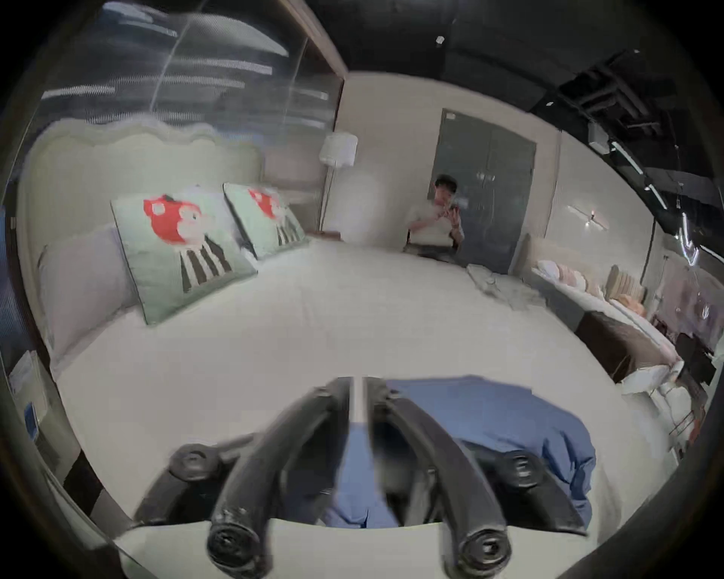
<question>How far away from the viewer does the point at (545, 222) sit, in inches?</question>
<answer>around 90.2 inches</answer>
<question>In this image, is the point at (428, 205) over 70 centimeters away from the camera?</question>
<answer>yes</answer>
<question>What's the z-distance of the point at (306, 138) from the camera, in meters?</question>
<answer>around 1.840 meters</answer>
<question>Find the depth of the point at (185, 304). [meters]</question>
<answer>around 0.434 meters</answer>
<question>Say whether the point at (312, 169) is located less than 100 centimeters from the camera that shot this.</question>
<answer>no</answer>
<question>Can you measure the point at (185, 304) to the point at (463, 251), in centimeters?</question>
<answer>around 301.9 centimeters</answer>
